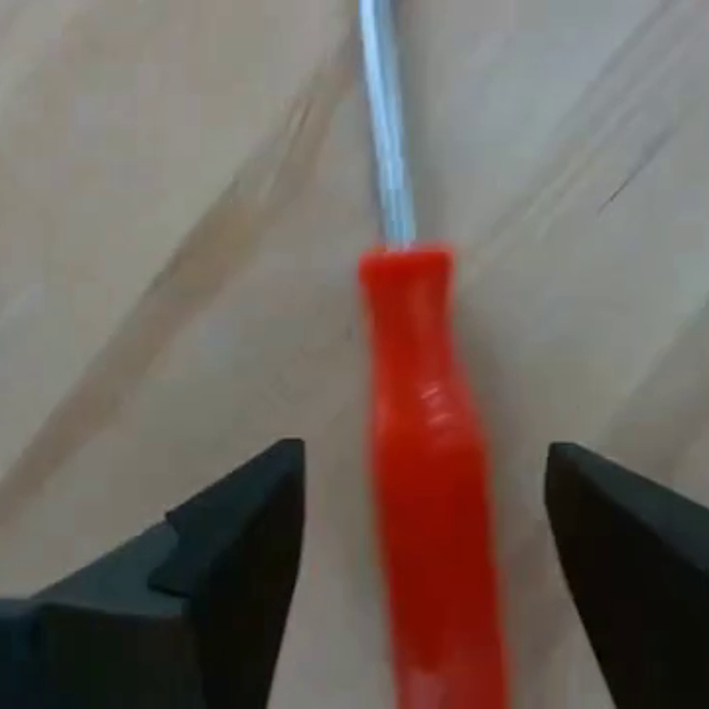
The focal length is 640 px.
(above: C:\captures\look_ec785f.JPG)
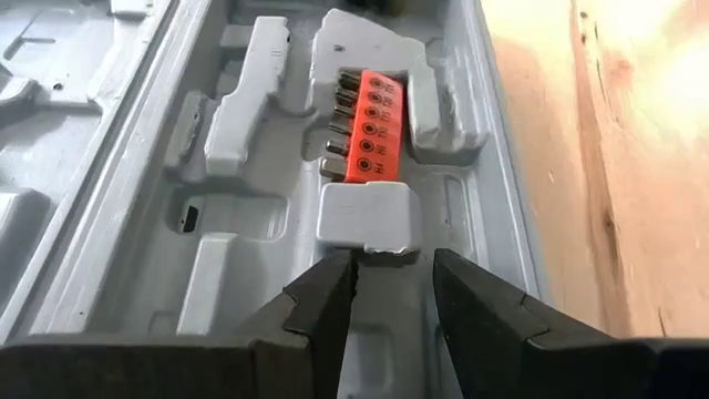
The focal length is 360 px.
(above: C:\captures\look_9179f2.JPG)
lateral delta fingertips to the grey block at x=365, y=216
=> 0.3 inches left
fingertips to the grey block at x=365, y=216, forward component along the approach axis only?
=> 0.4 inches
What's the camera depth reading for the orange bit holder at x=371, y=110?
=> 5.2 inches
